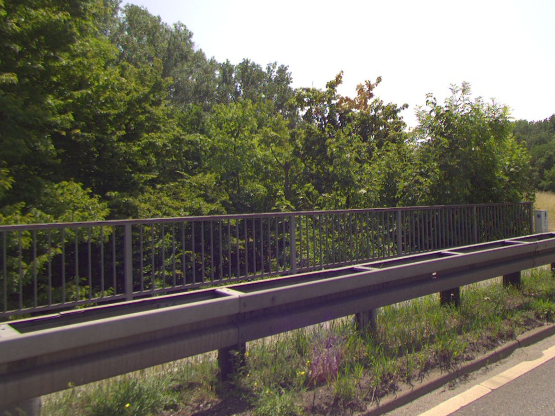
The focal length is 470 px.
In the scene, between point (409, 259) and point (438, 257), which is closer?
point (438, 257)

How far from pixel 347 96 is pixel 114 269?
9013 mm

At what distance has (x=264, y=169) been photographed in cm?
1472

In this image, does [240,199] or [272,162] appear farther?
[272,162]

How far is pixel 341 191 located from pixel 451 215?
8.32 feet

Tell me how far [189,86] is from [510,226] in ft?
233

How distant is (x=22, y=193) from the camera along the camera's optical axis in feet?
27.5

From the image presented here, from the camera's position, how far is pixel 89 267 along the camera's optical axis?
10.2m

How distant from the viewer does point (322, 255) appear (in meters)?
9.37

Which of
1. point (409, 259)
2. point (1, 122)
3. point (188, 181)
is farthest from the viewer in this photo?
point (188, 181)

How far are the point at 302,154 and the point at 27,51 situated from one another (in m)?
8.74

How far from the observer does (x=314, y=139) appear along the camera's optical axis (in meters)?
15.1

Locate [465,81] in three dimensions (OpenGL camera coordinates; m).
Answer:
(4.48, 2.89, -10.87)

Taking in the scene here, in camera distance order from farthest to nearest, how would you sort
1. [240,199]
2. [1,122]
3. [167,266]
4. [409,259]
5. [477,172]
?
[240,199]
[167,266]
[477,172]
[409,259]
[1,122]

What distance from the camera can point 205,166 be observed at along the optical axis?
1381 cm

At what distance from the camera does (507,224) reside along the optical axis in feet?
35.5

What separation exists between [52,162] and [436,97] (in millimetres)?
8394

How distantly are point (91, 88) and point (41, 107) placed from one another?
0.91 meters

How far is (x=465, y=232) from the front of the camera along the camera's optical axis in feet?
33.9

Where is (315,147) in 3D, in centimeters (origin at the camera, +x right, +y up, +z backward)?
(133, 202, -1630)

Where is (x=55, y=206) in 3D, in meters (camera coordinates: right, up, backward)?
(-3.75, 0.04, -8.32)

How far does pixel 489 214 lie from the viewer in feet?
35.3

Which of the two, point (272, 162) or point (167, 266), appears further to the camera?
point (272, 162)
